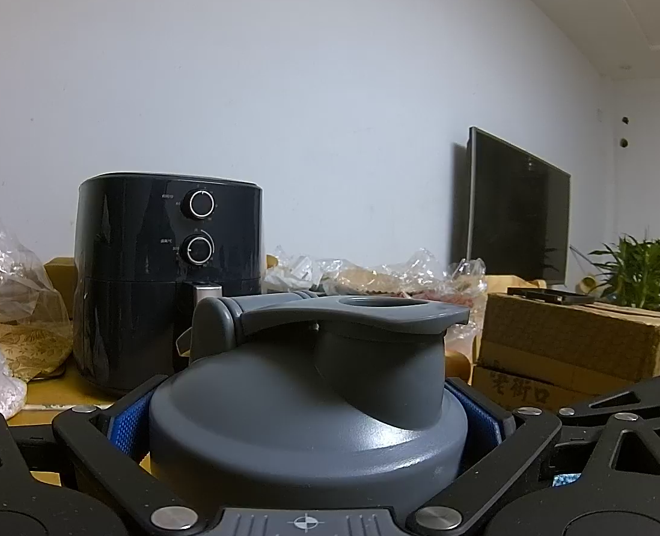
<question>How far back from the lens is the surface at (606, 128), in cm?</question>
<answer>265.5</answer>
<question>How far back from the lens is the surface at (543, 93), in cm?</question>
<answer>197.2</answer>
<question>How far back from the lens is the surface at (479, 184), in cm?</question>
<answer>151.1</answer>
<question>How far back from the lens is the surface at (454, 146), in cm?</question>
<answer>153.6</answer>
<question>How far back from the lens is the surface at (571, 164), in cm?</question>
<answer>223.0</answer>
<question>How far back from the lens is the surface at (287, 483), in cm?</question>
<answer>7.8</answer>
